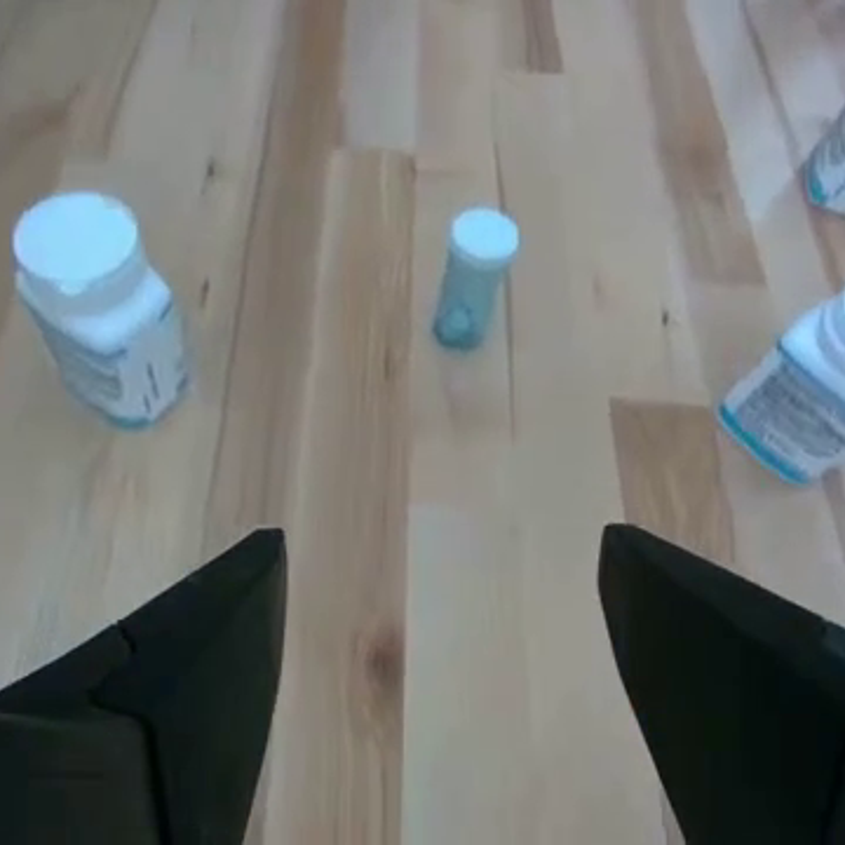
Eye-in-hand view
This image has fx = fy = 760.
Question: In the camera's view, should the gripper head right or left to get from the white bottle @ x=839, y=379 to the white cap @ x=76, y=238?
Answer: Left.

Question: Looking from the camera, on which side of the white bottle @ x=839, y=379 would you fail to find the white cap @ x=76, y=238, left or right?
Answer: Right.

